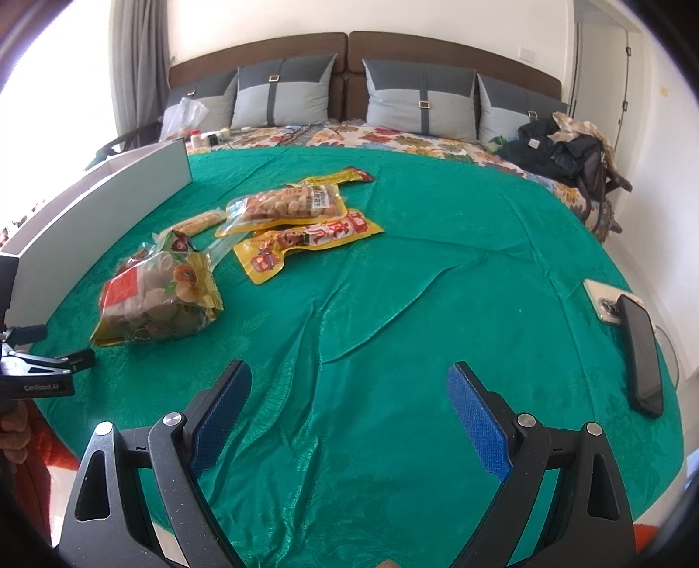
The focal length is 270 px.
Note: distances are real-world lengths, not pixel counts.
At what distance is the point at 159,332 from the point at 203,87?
1673 millimetres

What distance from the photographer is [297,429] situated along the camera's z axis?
14.9 cm

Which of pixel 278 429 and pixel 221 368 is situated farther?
pixel 221 368

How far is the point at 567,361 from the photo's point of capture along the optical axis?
17.4 centimetres

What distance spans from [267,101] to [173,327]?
136.8cm

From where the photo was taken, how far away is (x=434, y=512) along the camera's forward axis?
109 mm

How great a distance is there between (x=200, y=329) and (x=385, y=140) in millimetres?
1005

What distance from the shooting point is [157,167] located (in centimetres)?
35.5

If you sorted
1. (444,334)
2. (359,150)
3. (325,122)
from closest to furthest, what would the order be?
(444,334) < (359,150) < (325,122)

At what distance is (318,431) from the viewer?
0.487 feet

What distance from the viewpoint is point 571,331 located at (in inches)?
7.76

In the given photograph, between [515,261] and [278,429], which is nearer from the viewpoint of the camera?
[278,429]

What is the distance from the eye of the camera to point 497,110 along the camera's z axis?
37.63 inches

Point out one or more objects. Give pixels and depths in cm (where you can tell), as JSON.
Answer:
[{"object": "black phone", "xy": [640, 354]}, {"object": "yellow-and-red pouch", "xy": [306, 245], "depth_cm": 27.0}, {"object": "pale phone", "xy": [605, 297]}, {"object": "yellow nut bag", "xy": [288, 206], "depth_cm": 28.3}, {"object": "green bedspread", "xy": [393, 271], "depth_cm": 25.6}]

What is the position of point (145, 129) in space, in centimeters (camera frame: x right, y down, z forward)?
(-138.9, -110.6, 122.3)

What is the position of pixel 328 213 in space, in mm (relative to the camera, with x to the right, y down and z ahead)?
(-19, -82, 286)

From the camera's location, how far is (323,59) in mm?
1008

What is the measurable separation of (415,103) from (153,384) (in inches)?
53.38
